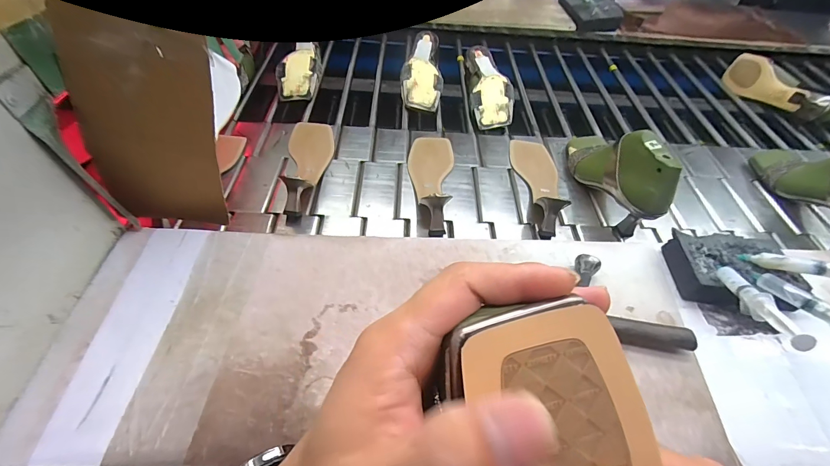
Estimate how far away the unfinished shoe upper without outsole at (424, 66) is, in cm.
76.9
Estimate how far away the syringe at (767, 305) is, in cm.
34.8
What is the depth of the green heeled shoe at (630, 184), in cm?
56.5
